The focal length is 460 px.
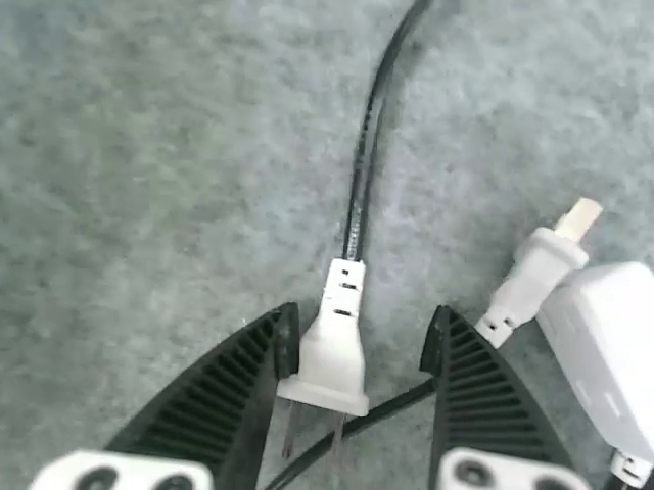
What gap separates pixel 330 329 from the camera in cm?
13.3

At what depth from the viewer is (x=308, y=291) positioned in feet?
0.46

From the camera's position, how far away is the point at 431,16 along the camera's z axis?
5.50 inches

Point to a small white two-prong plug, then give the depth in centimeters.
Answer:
(332, 352), 13.3 centimeters

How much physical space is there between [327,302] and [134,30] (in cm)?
9.1

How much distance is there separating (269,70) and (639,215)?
0.13m

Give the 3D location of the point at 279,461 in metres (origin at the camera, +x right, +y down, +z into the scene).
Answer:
(-0.013, 0.066, 0.138)

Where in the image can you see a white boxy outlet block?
(608, 347)

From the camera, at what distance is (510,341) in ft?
0.48

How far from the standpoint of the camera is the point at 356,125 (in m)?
0.14

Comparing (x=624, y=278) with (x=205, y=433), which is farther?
(x=624, y=278)

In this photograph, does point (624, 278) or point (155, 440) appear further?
point (624, 278)

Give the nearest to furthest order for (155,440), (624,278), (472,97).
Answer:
(155,440)
(624,278)
(472,97)

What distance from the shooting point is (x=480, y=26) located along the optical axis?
142 millimetres

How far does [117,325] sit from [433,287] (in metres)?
0.09

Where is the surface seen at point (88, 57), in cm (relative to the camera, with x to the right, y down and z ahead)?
(-6.3, -4.9, 12.5)

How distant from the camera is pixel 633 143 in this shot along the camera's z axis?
152mm

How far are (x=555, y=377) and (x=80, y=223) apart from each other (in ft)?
0.49

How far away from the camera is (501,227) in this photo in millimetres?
146
